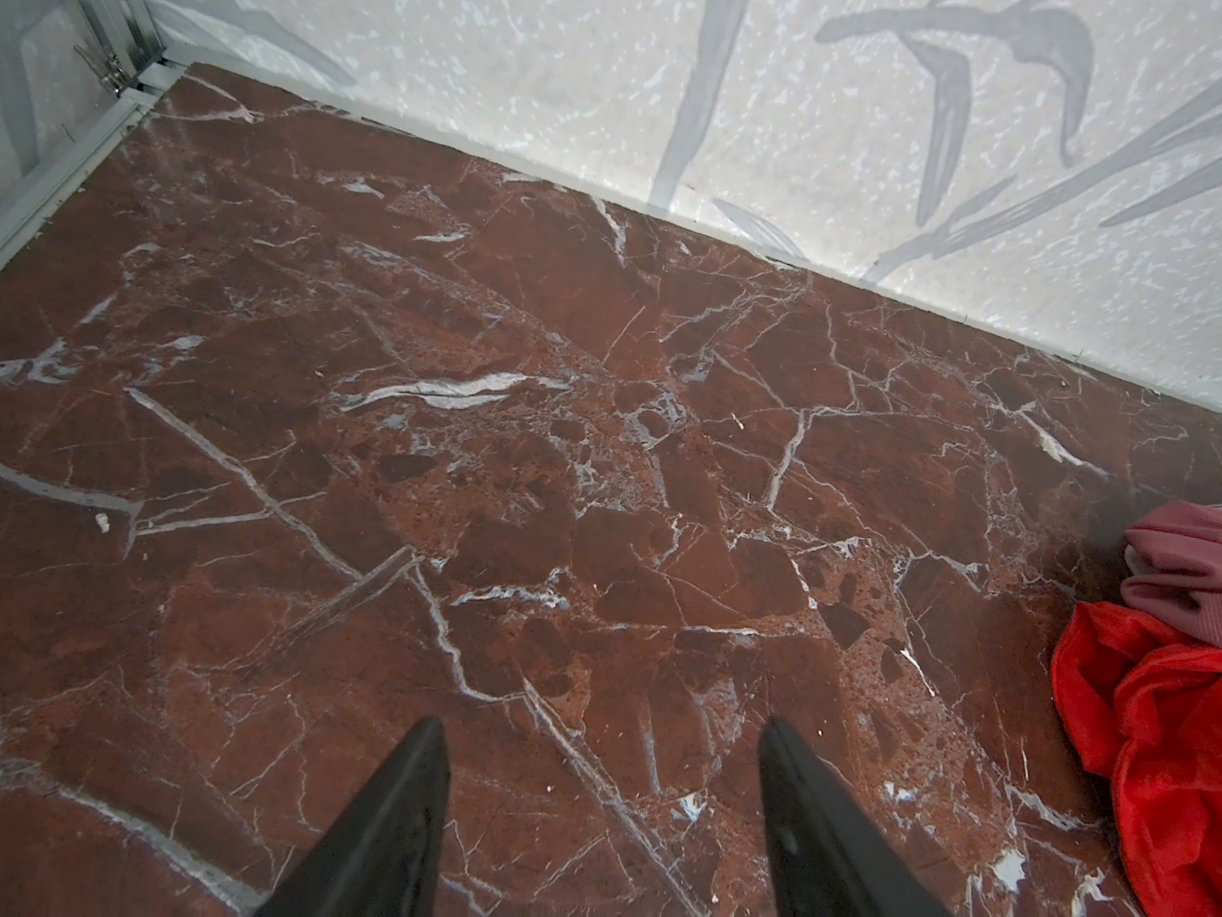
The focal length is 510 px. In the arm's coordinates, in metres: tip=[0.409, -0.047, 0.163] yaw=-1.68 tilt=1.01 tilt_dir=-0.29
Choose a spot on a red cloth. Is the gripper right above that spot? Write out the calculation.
Red cloth: pixel (1191, 816)
Where the gripper would land: (510, 765)
Gap right in the image ≈ 0.367 m
Gap up in the image ≈ -0.027 m
Image right, in the arm's axes = (cos(yaw), sin(yaw)) = (cos(-1.68), sin(-1.68)) = (-0.109, -0.994)
Image up, in the arm's axes = (-sin(yaw), cos(yaw)) = (0.994, -0.109)
Move = gap right × image right + gap up × image up = 0.367 × (-0.109, -0.994) + (-0.027) × (0.994, -0.109) = (-0.067, -0.362) m
Goal = tip + move = (0.409, -0.047) + (-0.067, -0.362) = (0.342, -0.409) m
Length of the move = √((-0.067)² + (-0.362)²) = 0.368 m
Lined up (within 0.02 m)? 0.368 ≥ 0.02, so no
